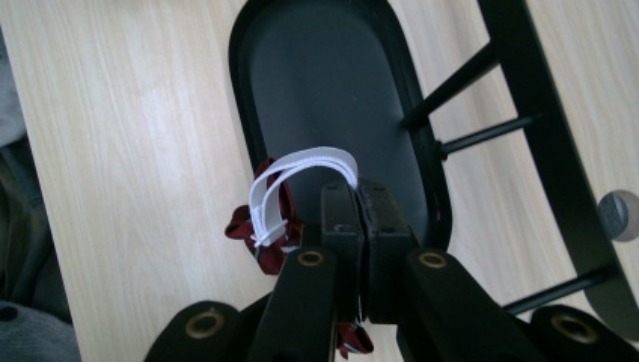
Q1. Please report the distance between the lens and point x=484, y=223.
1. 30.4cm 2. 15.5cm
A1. 1

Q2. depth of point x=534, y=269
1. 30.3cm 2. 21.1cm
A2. 1

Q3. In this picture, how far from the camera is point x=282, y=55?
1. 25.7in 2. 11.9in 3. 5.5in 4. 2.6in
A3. 2

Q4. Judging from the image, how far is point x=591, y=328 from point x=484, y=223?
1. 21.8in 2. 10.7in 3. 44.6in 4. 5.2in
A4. 2

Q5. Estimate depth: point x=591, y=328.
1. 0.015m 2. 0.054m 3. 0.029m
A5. 2

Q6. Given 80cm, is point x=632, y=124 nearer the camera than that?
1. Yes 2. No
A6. 1

